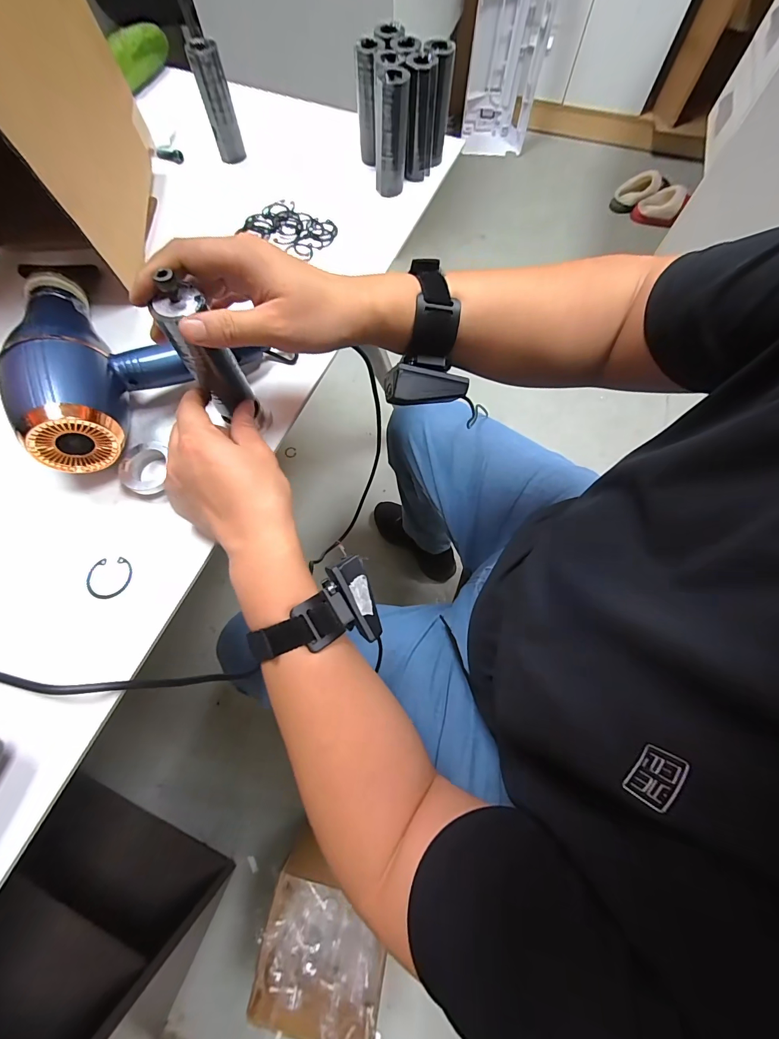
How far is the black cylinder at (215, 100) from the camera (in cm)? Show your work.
Edge pixels: (198, 38), (235, 164)
Actual size ~ 16.7 cm
Size in pixels = sqrt((235 - 198)**2 + (164 - 38)**2) = 131 px
Focal length ~ 370 px
Depth = focal length * actual size / size in pixels = 370 * 16.7 / 131 = 47.2 cm
